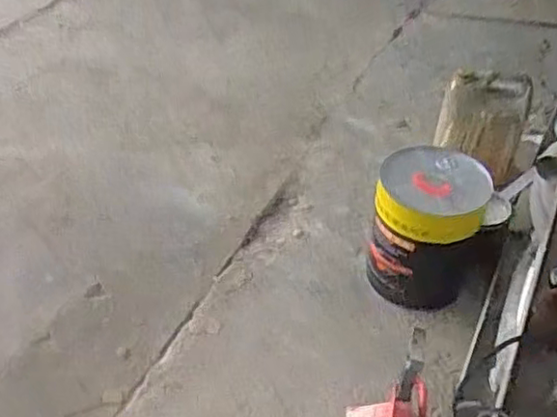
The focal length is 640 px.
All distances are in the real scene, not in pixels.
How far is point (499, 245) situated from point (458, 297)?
174mm

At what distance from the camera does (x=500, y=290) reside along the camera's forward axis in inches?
60.39

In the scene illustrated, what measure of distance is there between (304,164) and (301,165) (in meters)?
0.013

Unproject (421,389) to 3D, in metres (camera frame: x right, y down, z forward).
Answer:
(0.266, 0.338, 1.209)

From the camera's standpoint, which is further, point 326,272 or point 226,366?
point 326,272

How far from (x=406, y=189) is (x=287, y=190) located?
0.566 metres

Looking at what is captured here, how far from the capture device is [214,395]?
152.7 centimetres

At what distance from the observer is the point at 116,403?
1.472 metres

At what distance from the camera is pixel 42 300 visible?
5.533 feet

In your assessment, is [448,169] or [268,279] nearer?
[448,169]

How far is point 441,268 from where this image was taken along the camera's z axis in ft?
5.276

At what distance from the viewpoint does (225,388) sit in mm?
1543

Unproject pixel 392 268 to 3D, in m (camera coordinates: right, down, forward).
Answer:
(0.289, 0.154, 1.648)

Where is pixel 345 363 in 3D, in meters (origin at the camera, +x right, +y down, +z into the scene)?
(0.164, 0.382, 1.588)

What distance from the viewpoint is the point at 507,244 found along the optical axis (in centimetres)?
155.9

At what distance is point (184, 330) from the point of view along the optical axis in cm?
165.4

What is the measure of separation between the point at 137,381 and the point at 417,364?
72.2 cm

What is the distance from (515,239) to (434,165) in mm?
262

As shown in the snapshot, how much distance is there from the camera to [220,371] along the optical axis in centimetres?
157.7

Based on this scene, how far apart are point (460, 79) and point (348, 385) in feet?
2.991
